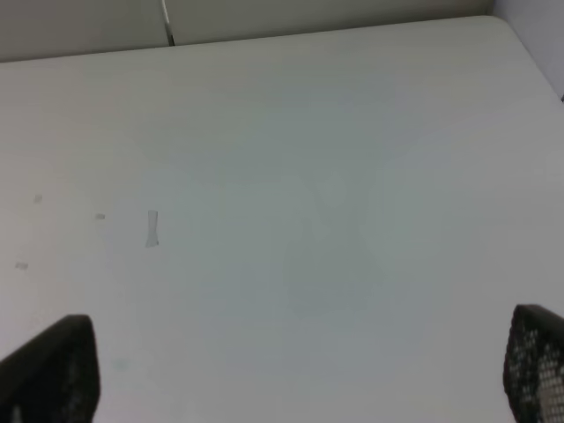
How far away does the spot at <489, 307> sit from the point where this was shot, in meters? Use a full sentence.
Relative to the camera, the spot at <489, 307> sits at a depth of 0.410 m.
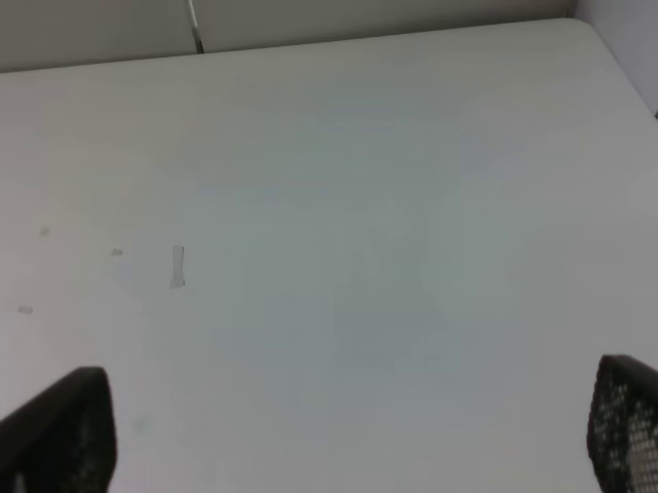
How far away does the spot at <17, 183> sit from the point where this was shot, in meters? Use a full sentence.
Relative to the camera, the spot at <17, 183> sits at a depth of 0.534 m.
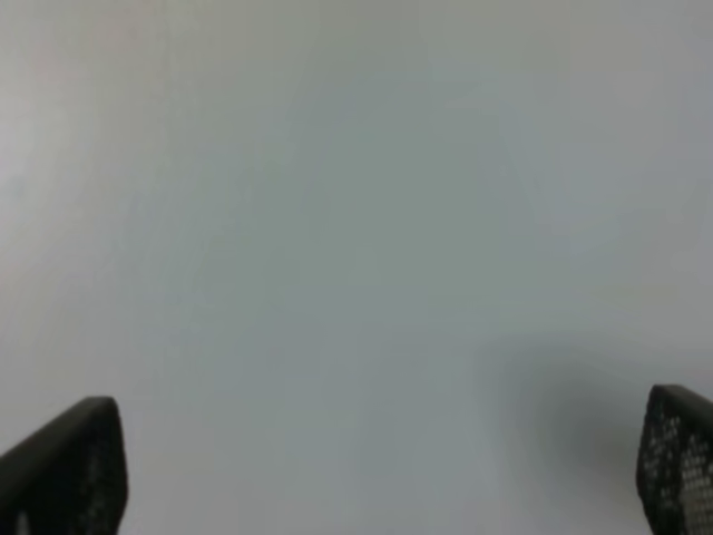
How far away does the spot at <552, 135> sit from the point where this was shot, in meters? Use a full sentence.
Relative to the camera, the spot at <552, 135> sits at a depth of 0.284 m.
